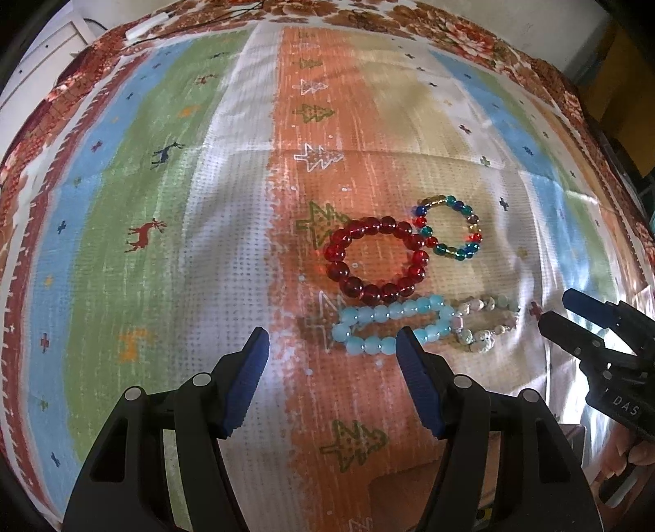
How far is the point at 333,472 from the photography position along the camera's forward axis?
0.119 meters

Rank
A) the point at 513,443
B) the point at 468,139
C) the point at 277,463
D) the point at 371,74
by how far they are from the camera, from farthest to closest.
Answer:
the point at 371,74 → the point at 468,139 → the point at 277,463 → the point at 513,443

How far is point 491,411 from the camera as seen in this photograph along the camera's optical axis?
6.1 centimetres

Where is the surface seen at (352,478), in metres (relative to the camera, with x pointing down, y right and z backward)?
(0.131, 0.013, -0.118)

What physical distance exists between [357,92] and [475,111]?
0.642ft

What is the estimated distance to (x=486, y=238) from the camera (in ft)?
0.643

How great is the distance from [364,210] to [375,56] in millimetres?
333

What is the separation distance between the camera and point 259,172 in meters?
0.185

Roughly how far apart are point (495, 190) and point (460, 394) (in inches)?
9.46

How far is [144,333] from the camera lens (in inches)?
5.04

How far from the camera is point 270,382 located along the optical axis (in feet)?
0.441

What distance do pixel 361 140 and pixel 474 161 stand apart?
0.133 meters

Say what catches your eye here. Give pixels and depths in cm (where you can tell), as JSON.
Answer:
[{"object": "striped cloth", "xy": [205, 205], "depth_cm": 16.6}, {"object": "multicoloured bracelet", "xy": [448, 227]}, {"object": "pale blue bracelet", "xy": [393, 327]}, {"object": "red bracelet", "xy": [375, 262]}]

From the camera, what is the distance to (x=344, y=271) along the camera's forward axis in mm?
163

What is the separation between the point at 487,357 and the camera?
159mm

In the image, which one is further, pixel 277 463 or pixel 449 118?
pixel 449 118

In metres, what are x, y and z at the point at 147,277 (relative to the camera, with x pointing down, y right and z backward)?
(0.005, -0.128, -0.141)

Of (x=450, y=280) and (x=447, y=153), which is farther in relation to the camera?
(x=447, y=153)
